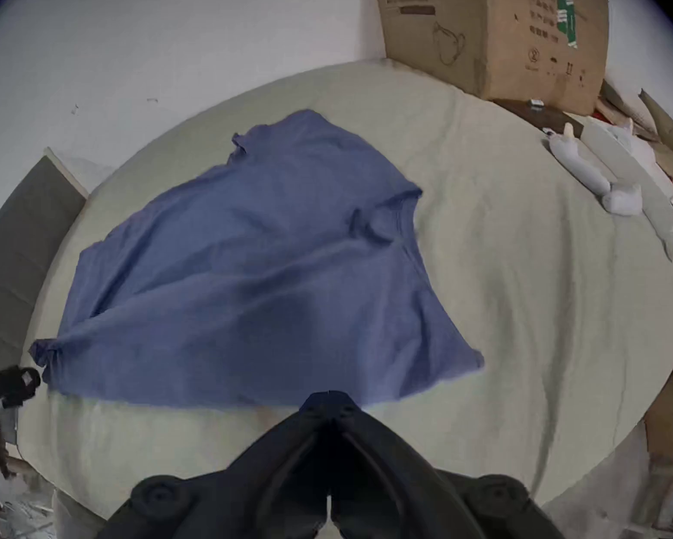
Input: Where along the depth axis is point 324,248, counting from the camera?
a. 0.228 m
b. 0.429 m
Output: a
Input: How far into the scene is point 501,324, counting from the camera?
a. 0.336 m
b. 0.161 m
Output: b
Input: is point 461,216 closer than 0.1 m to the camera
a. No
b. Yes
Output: a
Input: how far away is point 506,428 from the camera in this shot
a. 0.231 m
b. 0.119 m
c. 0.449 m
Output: b
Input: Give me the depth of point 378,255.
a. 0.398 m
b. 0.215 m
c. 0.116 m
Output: b
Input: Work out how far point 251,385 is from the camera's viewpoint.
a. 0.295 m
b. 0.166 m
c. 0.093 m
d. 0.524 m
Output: b
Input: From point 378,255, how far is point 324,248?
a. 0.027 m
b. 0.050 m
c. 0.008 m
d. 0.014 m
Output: b
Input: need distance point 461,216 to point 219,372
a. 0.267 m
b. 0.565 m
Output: a
